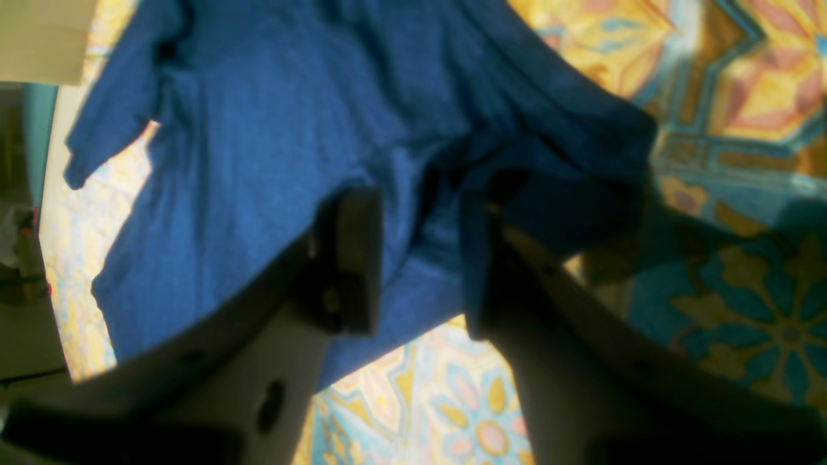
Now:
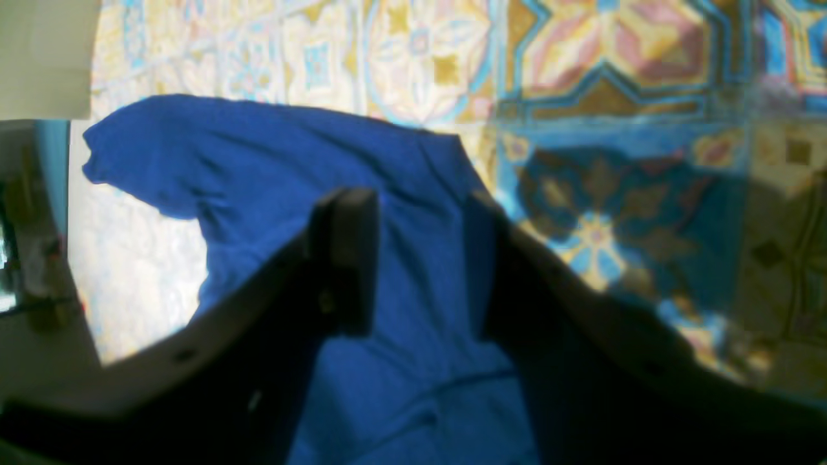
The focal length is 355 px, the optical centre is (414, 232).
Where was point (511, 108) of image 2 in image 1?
[685, 144]
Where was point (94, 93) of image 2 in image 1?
[89, 57]
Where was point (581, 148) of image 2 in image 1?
[793, 215]
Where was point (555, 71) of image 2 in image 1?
[767, 106]
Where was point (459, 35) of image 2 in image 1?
[614, 39]
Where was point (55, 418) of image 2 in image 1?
on the gripper
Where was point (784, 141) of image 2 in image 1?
out of view
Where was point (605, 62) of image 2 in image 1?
out of view
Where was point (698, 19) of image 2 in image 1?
out of view
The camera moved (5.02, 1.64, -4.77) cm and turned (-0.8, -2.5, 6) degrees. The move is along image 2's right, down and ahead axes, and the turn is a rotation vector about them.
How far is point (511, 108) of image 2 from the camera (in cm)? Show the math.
Same point in image 1: (685, 144)
Lens distortion: small
Without the rotation = (685, 144) rotated by (0.8, 2.5, -6) degrees = (700, 106)
Shift in x = 700 - 511 = 189 px
Pixels from centre = 700 - 414 = 286 px
Depth = (focal length * move right - pixels from centre * move ahead) / shift = (355 * 5.02 - 286 * (-4.77)) / 189 = (1782.1 - (-1364.22)) / 189 = 3146.32 / 189 = 16.6 cm
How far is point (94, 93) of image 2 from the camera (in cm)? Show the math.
Same point in image 1: (89, 57)
Lens distortion: small
Without the rotation = (89, 57) rotated by (0.8, 2.5, -6) degrees = (99, 91)
Shift in x = 99 - 94 = 5 px, too small to triangulate
Depth: about 60.1 cm
